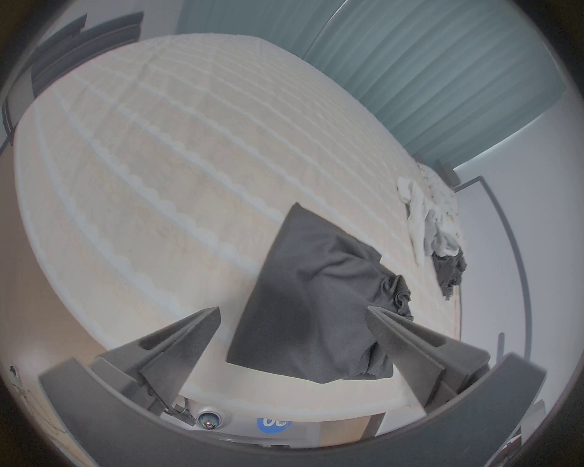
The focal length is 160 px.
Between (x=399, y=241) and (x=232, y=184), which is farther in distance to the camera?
(x=399, y=241)

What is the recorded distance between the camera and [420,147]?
1119 mm

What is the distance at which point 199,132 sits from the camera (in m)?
0.196

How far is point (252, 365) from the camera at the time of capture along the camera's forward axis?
0.129m

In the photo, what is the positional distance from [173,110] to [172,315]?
0.307 metres

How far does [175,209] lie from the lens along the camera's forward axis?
0.152 metres

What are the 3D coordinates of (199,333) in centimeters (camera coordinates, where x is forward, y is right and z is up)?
(6.8, -4.9, -5.3)

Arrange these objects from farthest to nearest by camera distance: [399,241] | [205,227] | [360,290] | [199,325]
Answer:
[399,241], [360,290], [205,227], [199,325]

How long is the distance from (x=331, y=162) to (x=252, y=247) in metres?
0.266

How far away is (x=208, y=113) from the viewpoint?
0.706 ft

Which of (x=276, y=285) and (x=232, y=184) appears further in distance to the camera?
(x=232, y=184)

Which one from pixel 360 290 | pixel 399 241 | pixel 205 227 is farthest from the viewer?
pixel 399 241

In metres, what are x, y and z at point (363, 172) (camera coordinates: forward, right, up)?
(0.390, 0.194, 0.165)

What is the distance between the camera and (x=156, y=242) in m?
0.132

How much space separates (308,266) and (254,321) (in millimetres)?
87

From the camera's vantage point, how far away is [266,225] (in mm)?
203

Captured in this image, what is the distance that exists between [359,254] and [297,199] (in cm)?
12.9

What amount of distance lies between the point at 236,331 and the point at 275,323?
0.041 m

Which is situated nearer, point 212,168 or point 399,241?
point 212,168

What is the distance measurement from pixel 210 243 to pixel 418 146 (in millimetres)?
1820

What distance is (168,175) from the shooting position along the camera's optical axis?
15.8cm

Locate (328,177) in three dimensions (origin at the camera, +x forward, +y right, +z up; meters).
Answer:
(0.302, 0.073, 0.112)

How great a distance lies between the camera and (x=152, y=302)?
0.369 feet
